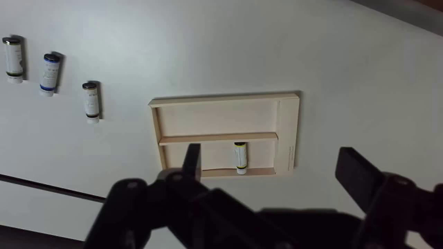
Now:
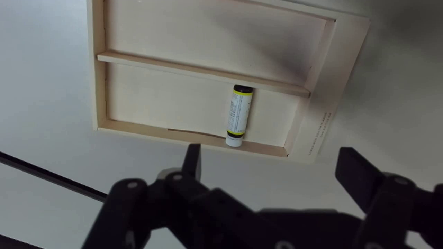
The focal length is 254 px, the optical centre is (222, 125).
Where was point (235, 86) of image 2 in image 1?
[234, 143]
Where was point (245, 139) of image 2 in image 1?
[249, 167]
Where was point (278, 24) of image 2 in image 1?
[250, 106]
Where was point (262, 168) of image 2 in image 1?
[264, 182]
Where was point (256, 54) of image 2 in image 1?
[242, 122]
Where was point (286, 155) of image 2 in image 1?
[275, 173]
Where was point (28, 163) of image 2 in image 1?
hidden
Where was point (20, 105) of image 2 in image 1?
[120, 173]
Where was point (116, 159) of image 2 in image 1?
hidden
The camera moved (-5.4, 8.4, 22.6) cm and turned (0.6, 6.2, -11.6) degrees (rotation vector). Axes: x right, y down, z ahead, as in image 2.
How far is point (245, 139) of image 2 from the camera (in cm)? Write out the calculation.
Same point in image 1: (249, 167)
Lens distortion: small
With the camera's turn undone = (249, 167) rotated by (-0.6, -6.2, 11.6) degrees = (212, 171)
Shift in x = 212 - 245 = -33 px
Pixels from centre = 212 - 222 = -10 px
Depth = (focal length · move right - pixels from centre · move ahead) / shift = (254 · (-5.4) - (-10) · 22.6) / (-33) = (-1371.6 - (-226)) / (-33) = -1145.6 / (-33) = 34.7 cm
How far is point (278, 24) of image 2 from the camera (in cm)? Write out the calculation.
Same point in image 1: (250, 106)
Lens distortion: small
With the camera's turn undone = (250, 106) rotated by (-0.6, -6.2, 11.6) degrees = (226, 112)
Shift in y = 112 - 24 = 88 px
Pixels from centre = 112 - 125 = -13 px
Depth = (focal length · move down - pixels from centre · move ahead) / shift = (254 · 8.4 - (-13) · 22.6) / 88 = (2133.6 - (-293.8)) / 88 = 2427.4 / 88 = 27.6 cm
